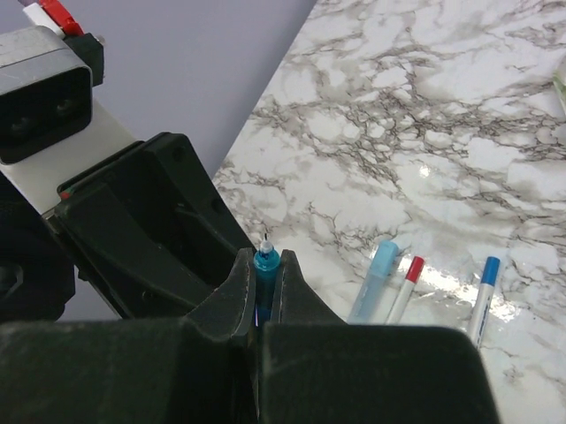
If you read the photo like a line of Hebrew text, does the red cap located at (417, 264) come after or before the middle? Before.
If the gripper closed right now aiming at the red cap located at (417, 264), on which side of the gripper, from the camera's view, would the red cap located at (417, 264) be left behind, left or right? Right.
